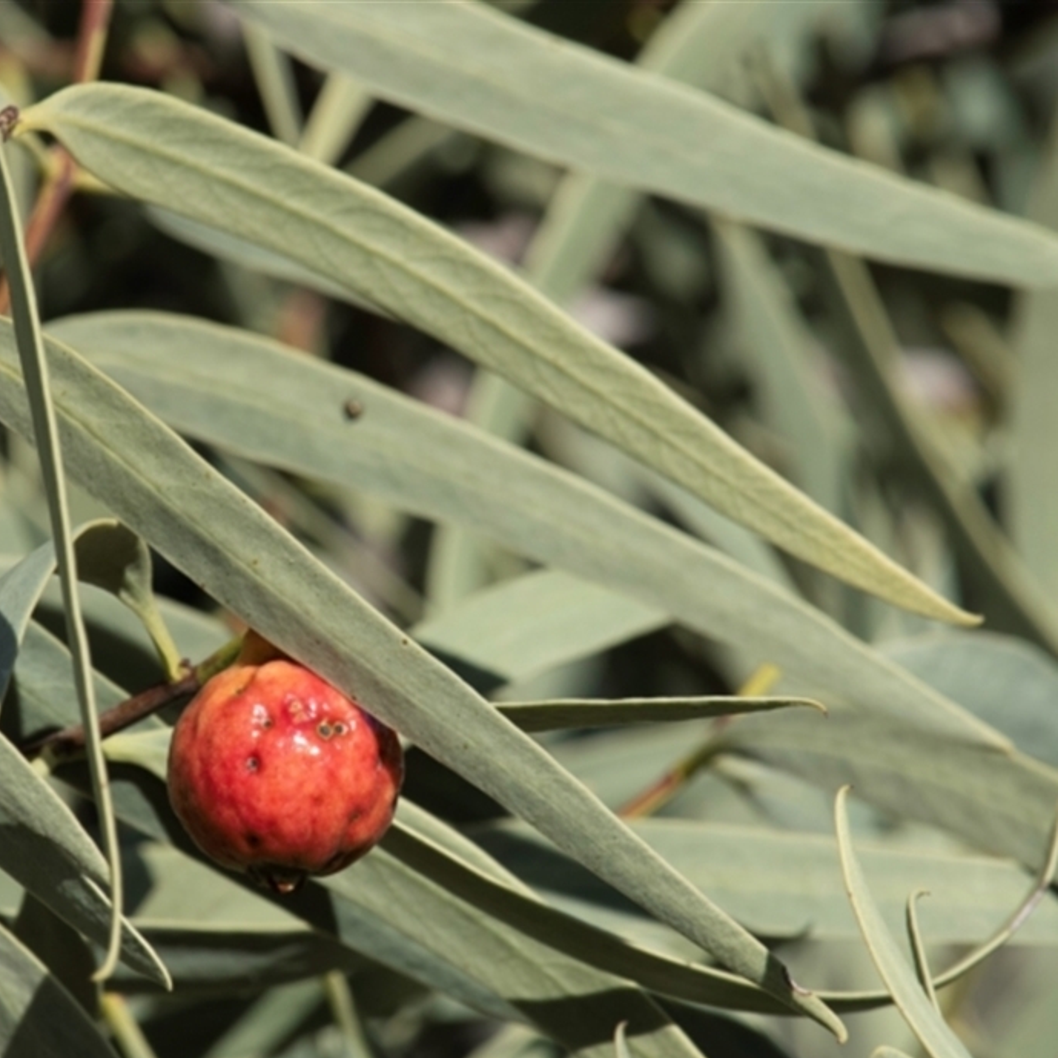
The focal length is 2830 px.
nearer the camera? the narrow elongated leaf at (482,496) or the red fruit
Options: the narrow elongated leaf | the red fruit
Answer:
the red fruit
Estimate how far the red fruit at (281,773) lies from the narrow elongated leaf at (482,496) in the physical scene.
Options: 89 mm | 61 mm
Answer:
61 mm
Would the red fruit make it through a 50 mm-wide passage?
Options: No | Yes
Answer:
Yes
